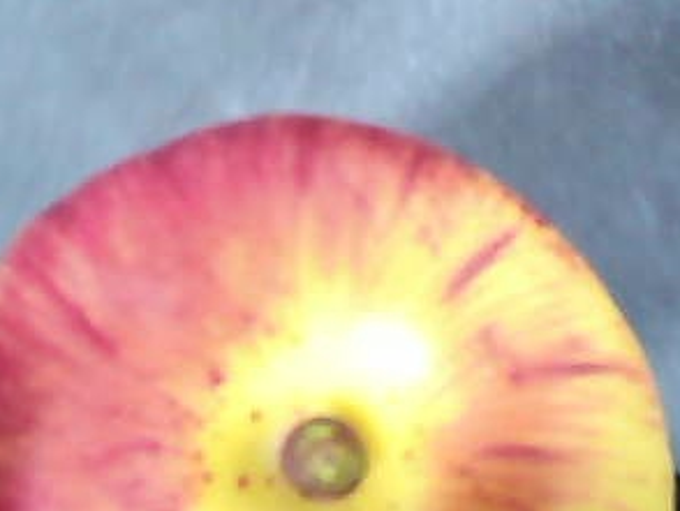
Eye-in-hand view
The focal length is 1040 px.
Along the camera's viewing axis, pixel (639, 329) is 22.5 centimetres out.
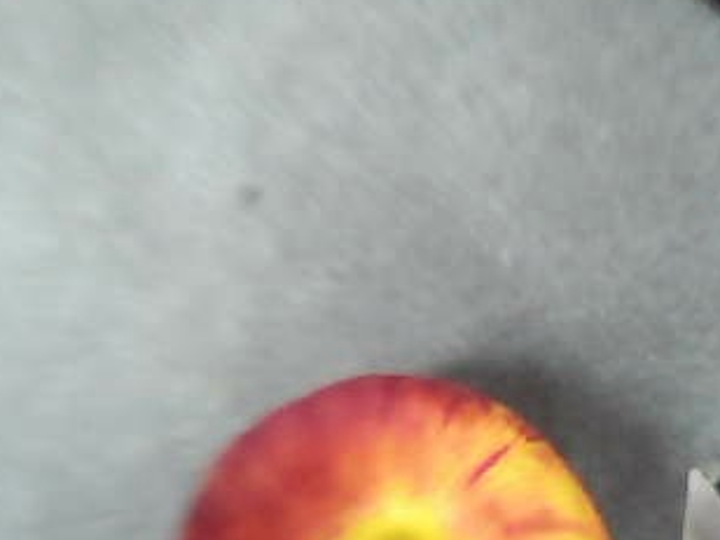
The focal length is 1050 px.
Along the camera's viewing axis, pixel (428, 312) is 21.8 centimetres out.
